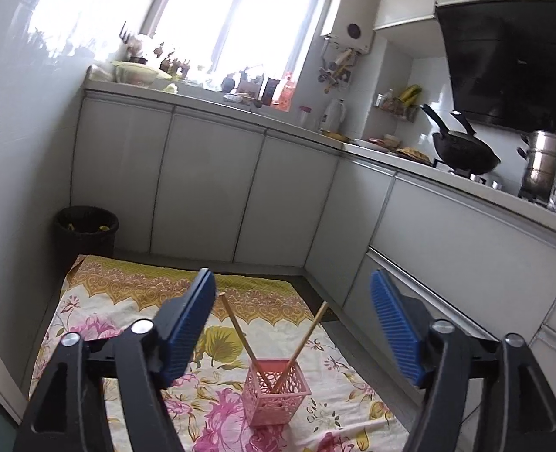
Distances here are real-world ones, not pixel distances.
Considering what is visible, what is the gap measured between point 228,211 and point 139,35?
116.1 centimetres

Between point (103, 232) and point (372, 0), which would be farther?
point (372, 0)

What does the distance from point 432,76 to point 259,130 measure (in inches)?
47.95

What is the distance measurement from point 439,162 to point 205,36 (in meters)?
1.548

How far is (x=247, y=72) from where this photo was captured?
147.6 centimetres

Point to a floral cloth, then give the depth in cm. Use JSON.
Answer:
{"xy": [129, 312], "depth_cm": 47.5}

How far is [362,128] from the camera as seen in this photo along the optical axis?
1.531 meters

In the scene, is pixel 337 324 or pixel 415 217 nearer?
pixel 415 217

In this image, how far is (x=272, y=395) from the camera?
1.015 ft

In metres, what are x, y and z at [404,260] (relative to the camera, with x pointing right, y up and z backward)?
(0.444, -0.129, -0.872)

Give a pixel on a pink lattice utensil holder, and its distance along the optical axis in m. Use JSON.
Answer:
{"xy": [275, 398], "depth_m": 0.317}

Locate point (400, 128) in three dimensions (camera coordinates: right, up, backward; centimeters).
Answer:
(80.5, 63.4, -156.5)

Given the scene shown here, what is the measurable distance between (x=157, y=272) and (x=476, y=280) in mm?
879

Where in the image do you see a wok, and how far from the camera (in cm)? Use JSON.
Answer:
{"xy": [464, 151], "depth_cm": 82.5}

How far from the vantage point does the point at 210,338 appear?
505mm

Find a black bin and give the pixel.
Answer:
[85,231]

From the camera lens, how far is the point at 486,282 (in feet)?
1.899

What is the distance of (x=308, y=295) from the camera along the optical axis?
1.341 metres

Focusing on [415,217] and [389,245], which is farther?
[389,245]

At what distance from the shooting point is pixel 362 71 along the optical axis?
5.053 ft

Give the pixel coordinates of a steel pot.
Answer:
[549,164]

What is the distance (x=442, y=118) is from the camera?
1.269m
